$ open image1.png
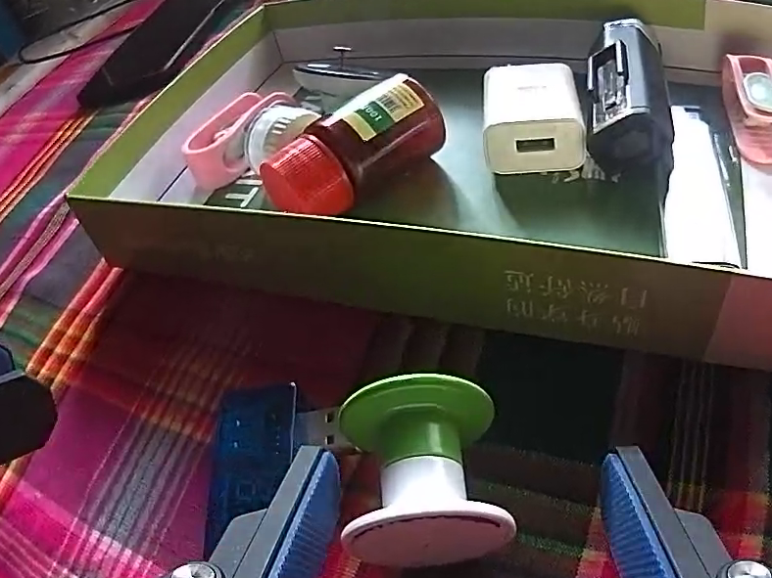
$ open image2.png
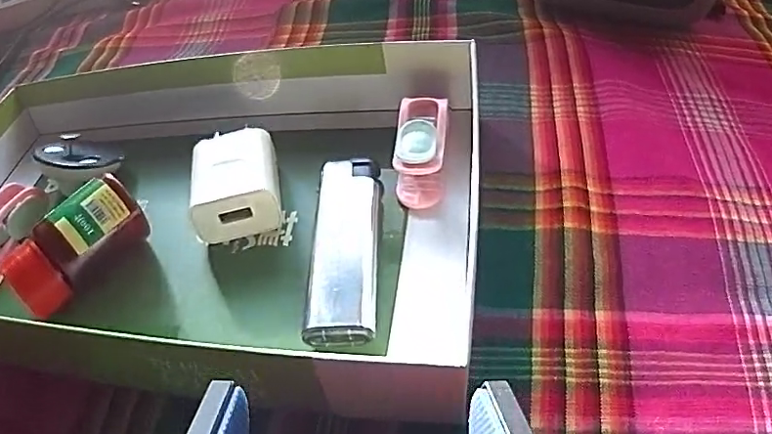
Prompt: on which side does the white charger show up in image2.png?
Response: left

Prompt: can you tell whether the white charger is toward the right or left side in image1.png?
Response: right

